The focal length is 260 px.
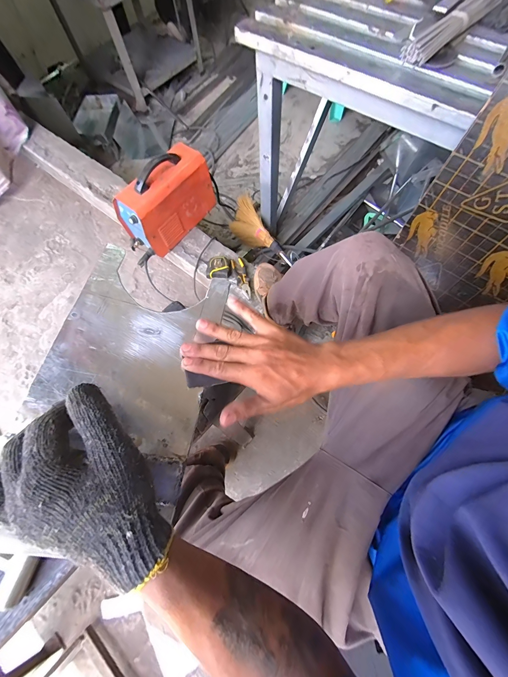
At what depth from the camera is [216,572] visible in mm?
226

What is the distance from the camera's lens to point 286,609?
0.799 feet

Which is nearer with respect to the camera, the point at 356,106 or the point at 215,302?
the point at 215,302

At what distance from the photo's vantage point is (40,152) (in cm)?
121.1

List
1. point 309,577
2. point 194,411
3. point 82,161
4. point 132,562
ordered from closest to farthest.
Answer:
point 132,562
point 194,411
point 309,577
point 82,161

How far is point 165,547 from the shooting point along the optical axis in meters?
0.203

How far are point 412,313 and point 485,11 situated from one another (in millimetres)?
687

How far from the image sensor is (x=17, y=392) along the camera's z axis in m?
0.964

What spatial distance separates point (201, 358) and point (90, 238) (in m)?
1.192

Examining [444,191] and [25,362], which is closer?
[444,191]

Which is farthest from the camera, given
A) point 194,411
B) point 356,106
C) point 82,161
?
point 82,161

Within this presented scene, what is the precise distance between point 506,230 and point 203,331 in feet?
2.064

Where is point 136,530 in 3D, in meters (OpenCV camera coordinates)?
(-0.089, 0.145, 0.197)

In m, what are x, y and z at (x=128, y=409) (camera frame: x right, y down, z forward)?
(-0.141, 0.080, 0.295)

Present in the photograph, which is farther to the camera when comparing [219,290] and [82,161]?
[82,161]

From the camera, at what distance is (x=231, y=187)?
5.240 ft

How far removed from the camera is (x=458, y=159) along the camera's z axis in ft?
1.622

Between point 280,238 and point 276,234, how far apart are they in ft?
0.106

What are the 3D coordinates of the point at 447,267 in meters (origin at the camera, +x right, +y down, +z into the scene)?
(0.466, -0.171, 0.629)

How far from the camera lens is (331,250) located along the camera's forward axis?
18.82 inches

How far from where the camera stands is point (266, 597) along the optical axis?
0.240m

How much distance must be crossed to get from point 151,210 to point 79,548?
85.8 cm

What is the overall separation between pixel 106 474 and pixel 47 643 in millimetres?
1018
